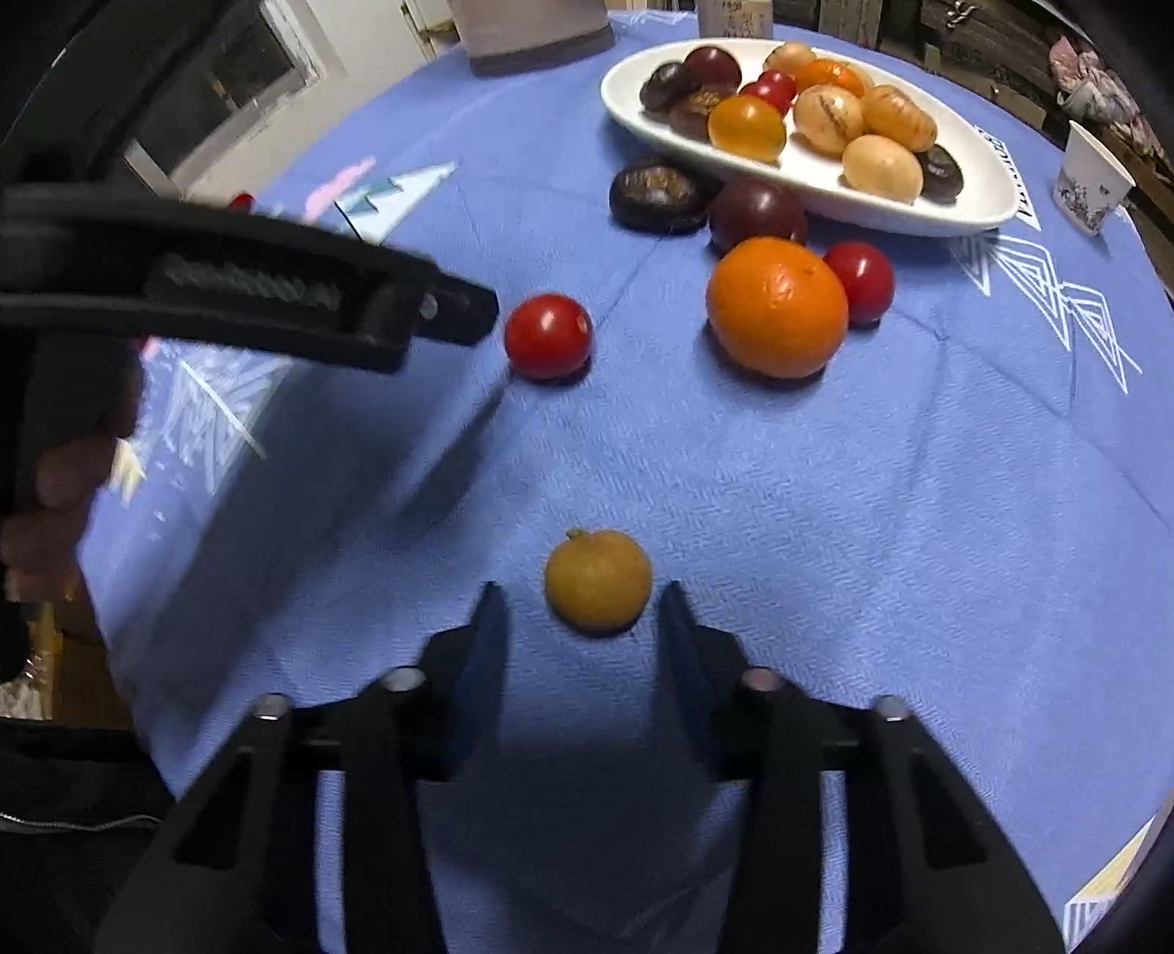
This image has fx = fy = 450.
- How wide is the small yellow fruit, so I know how far to open the claw, in inches?
- 1.2in
